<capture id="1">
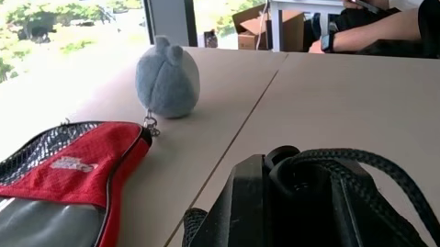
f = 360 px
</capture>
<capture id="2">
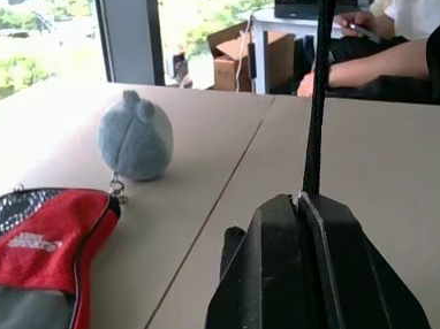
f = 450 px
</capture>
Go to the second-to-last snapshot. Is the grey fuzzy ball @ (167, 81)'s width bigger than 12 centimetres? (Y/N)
N.
